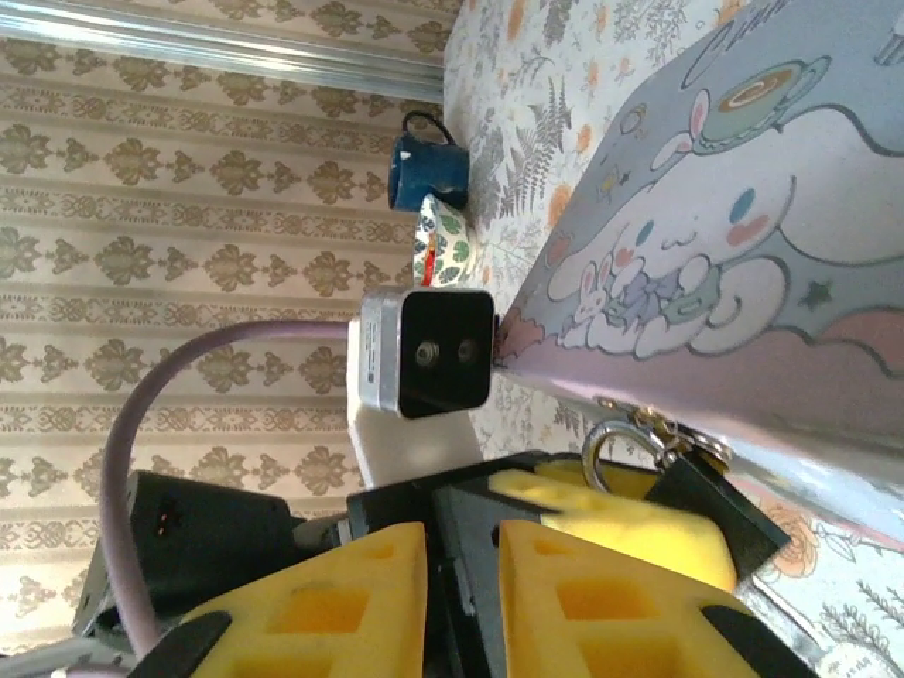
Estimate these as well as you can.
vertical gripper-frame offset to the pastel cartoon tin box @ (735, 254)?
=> up: 4.0 cm
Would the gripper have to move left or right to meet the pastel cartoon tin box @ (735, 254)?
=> right
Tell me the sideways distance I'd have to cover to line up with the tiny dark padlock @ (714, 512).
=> right: 5.7 cm
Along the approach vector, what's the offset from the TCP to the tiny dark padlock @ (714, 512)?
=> ~2.5 cm
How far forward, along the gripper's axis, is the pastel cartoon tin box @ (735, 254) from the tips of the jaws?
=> ~3.7 cm
